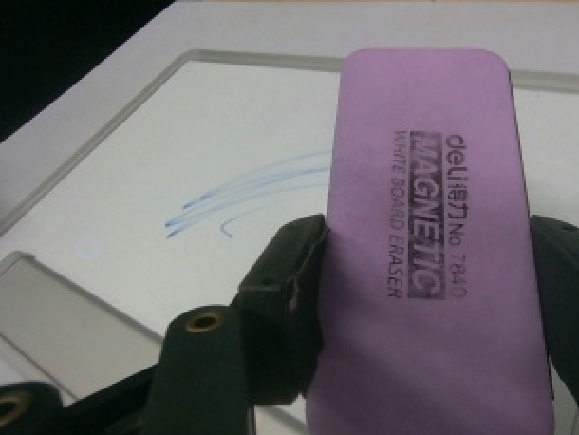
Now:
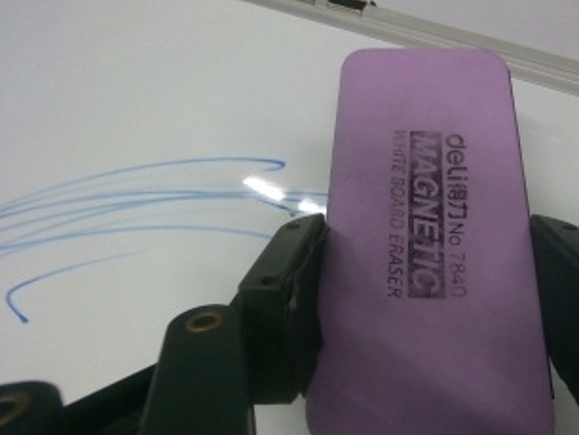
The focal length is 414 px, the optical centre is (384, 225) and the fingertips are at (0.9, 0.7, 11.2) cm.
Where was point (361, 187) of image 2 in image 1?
[387, 127]
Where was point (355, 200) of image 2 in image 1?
[394, 139]
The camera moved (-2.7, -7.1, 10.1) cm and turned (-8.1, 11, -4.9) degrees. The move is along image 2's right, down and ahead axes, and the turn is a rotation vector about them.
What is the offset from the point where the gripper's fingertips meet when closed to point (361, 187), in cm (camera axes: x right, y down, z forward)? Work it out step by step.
Same point in image 1: (387, 127)
Lens distortion: small
Without the rotation = (387, 127) rotated by (8.1, -11, 4.9) degrees = (316, 58)
Parallax in y = 58 - 187 = -129 px
Pixels from centre = 58 - 225 = -167 px
Depth = (focal length · move down - pixels from centre · move ahead) / parallax = (414 · (-7.1) - (-167) · 10.1) / (-129) = (-2939.4 - (-1686.7)) / (-129) = -1252.7 / (-129) = 9.7 cm
Right of the camera = (x - centre x) · depth / focal length = (361 - 384) · 9.7 / 414 = -0.5 cm
Down from the camera = (y - centre y) · depth / focal length = (187 - 225) · 9.7 / 414 = -0.9 cm
Offset = (right, down, depth) - fingertips = (-0.5, -0.9, 9.7) - (0.9, 0.7, 11.2) = (-1.4, -1.6, -1.5) cm
Is that point where the fingertips would close? no
